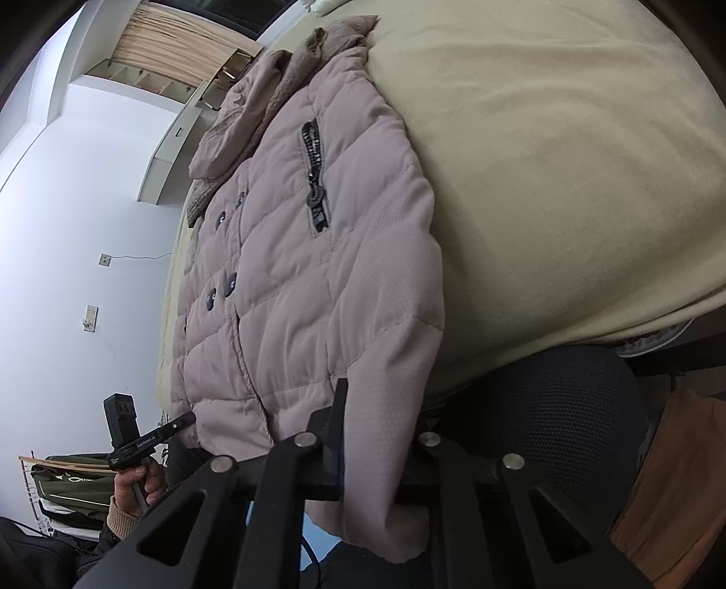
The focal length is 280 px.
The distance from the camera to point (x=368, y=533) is 2.9 inches.
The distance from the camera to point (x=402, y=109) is 7.0 inches.
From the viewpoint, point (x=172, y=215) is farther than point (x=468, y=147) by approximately 67.9 inches.
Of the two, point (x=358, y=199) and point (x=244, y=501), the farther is point (x=358, y=199).
